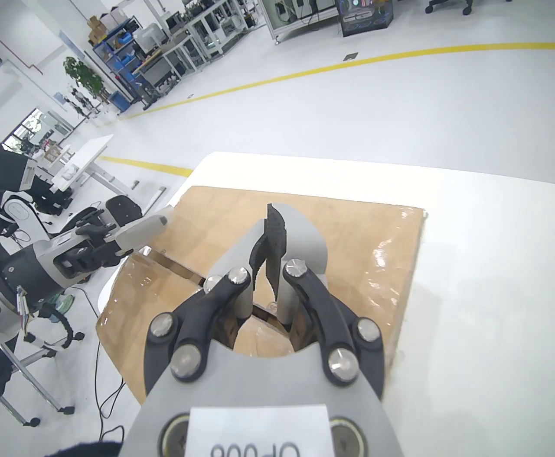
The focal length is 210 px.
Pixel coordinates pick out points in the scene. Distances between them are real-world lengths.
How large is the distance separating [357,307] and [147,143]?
3.64 meters

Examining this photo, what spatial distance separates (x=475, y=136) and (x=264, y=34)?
3918 millimetres

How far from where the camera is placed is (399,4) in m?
2.04

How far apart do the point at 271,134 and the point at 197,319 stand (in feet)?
5.96

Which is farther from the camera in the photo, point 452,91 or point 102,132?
point 102,132

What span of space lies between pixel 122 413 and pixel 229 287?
1.52m

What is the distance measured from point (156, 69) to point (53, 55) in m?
3.20

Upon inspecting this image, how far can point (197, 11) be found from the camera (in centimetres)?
362.9

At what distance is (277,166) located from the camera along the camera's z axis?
0.52 meters

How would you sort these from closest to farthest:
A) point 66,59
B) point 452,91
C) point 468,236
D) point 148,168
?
point 468,236, point 452,91, point 148,168, point 66,59

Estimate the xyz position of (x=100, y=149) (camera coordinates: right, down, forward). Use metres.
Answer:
(-1.298, -0.551, 1.547)

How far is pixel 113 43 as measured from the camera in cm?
429.2

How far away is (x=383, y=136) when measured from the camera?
120.3 centimetres

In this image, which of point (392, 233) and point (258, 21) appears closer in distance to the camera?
point (392, 233)

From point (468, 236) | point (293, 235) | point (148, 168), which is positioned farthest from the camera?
point (148, 168)

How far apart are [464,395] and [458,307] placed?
0.09 m

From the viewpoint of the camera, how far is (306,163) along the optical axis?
0.47 m

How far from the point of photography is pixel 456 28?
1.42 meters

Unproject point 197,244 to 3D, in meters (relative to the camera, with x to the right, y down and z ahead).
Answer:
(-0.086, 0.028, 0.250)

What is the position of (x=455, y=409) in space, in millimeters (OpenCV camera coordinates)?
(195, 196, 187)

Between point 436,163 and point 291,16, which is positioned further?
point 291,16

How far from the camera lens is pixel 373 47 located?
1.77 metres

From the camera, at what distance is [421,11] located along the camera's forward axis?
1.77 meters
